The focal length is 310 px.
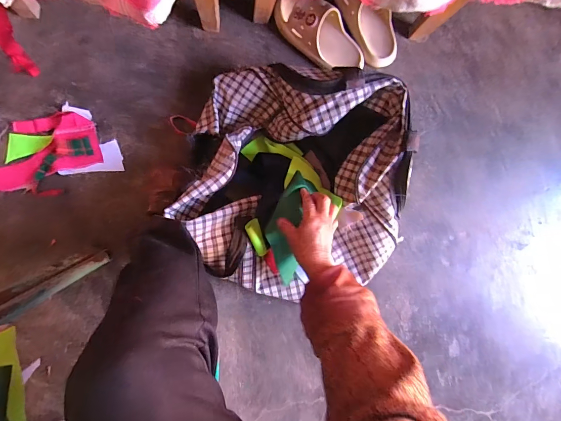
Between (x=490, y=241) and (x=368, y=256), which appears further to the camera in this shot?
(x=490, y=241)

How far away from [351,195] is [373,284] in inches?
9.96

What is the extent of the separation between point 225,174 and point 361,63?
39.0 centimetres

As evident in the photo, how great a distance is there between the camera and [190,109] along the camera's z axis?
0.66m

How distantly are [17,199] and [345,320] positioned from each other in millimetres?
633

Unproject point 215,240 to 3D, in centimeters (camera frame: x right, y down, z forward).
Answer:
(-11.7, 5.4, 55.6)

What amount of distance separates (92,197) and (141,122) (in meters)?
0.18

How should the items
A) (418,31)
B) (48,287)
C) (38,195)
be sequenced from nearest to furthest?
(48,287), (38,195), (418,31)

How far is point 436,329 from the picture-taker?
0.73 m

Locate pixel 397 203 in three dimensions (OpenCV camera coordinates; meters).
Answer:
(0.216, -0.014, 0.581)

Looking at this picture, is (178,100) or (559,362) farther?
(559,362)

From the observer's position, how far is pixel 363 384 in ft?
1.20

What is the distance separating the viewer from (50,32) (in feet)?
1.94

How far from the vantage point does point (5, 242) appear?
1.931 ft

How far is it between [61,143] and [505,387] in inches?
43.36

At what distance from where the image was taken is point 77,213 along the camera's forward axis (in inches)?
24.34

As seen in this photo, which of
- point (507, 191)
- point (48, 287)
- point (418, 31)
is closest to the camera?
point (48, 287)

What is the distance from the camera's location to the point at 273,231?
553 millimetres

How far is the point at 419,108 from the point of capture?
70.0 cm

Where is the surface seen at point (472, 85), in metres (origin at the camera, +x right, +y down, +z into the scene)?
(0.428, -0.280, 0.700)

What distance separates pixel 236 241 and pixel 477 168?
58.4 centimetres

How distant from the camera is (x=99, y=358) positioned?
0.835ft

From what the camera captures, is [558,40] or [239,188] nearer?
[239,188]
